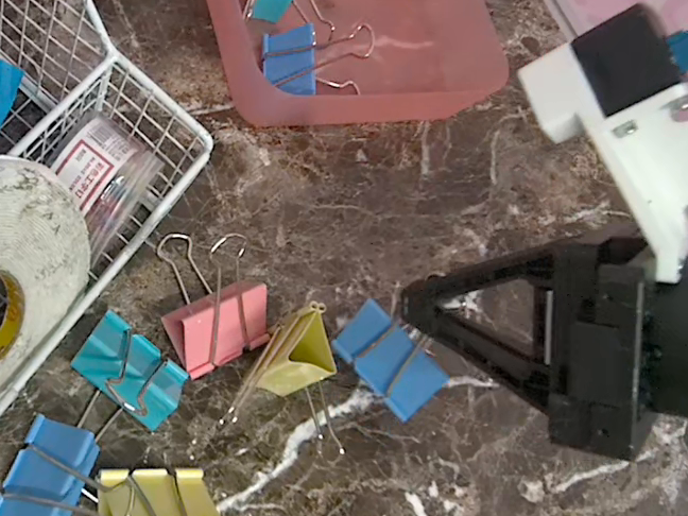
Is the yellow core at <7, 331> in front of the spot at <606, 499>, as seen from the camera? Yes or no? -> Yes.
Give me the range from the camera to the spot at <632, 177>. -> Approximately 29.1 centimetres.
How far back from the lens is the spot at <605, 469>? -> Approximately 47.4 centimetres.
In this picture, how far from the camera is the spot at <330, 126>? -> Approximately 45.8 centimetres.
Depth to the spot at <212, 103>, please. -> Approximately 41.8 centimetres.
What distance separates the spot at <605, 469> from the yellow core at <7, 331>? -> Approximately 35.6 centimetres.
